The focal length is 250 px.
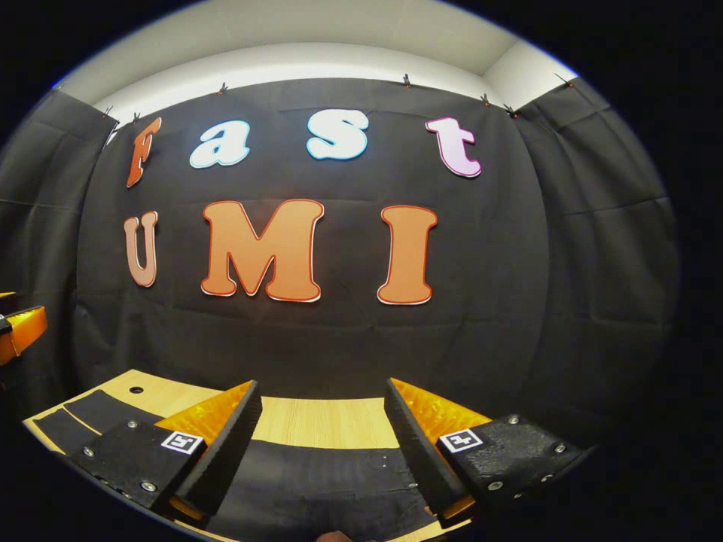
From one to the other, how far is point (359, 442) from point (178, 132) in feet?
3.932

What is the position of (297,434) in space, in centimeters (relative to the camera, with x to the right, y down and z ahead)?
(-14.0, 47.1, 46.3)

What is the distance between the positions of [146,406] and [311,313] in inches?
24.74

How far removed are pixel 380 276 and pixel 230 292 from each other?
15.58 inches

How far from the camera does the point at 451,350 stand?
663 mm

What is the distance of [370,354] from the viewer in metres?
0.621

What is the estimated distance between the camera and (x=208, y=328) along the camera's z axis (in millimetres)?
557

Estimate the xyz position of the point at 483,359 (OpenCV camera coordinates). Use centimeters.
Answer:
(42.0, 32.3, 68.7)

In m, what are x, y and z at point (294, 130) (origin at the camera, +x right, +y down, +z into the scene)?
(-0.171, -0.466, 0.572)

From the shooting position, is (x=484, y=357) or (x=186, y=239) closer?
(x=186, y=239)

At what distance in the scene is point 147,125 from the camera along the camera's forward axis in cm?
48.5

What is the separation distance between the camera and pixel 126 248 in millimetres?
508

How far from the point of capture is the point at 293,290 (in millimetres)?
576

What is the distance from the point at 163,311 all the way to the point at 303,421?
55.8 cm

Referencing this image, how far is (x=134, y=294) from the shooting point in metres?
0.523

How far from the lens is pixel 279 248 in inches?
22.26

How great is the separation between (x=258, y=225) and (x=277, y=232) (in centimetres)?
6.4

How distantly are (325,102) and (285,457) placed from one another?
1102mm

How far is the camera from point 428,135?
2.073 feet

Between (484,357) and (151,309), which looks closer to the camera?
(151,309)
